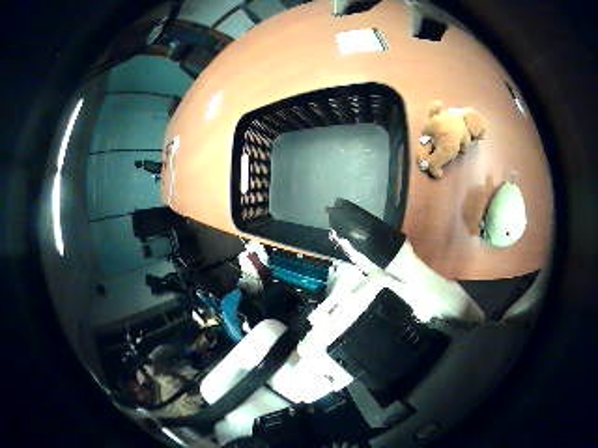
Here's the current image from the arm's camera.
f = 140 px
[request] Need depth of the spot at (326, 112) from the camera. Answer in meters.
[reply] Around 0.256 m
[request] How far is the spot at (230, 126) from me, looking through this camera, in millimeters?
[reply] Around 529 mm
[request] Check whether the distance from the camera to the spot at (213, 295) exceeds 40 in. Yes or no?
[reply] No
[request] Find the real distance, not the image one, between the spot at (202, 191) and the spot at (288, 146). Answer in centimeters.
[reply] Around 62.6 cm
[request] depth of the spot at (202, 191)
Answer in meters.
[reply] Around 0.724 m
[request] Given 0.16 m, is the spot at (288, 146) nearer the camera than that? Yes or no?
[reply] No
